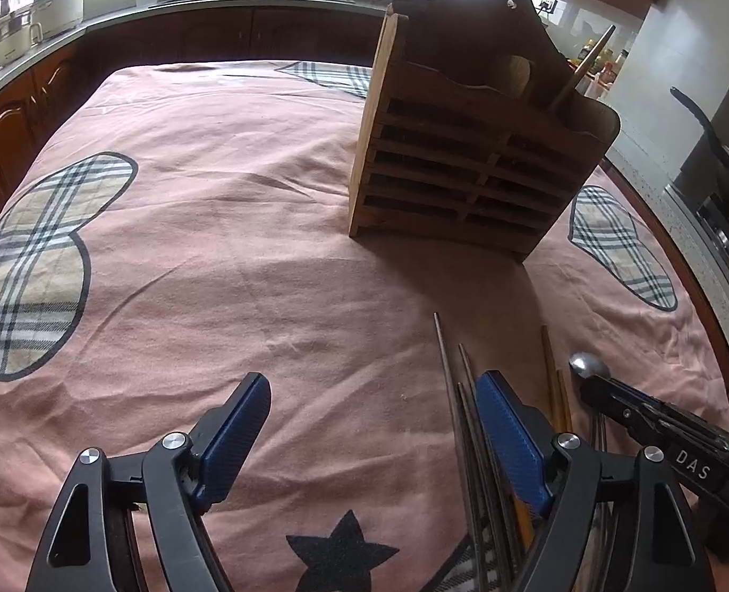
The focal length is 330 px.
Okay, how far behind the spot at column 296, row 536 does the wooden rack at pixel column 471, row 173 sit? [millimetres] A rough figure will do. Looks like 67 mm.
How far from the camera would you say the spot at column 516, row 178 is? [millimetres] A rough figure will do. Its depth is about 170 mm.
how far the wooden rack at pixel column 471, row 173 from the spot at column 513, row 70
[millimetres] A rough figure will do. Just about 66 mm.
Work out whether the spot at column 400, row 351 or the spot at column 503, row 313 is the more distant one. The spot at column 503, row 313 is the farther one.
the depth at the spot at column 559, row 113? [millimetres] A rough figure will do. 170 mm.
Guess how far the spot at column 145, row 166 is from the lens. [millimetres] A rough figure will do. Roughly 203 mm from the viewpoint.
